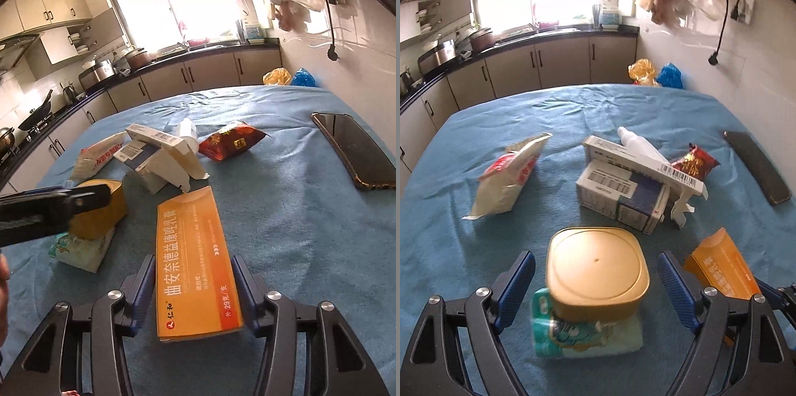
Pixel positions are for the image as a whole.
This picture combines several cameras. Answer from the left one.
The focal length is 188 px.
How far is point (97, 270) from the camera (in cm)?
15.4
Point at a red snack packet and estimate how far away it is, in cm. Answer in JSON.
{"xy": [230, 140], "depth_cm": 18.4}
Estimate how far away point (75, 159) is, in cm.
35.6
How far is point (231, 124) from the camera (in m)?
0.20
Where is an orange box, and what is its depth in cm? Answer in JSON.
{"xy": [195, 262], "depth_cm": 10.8}
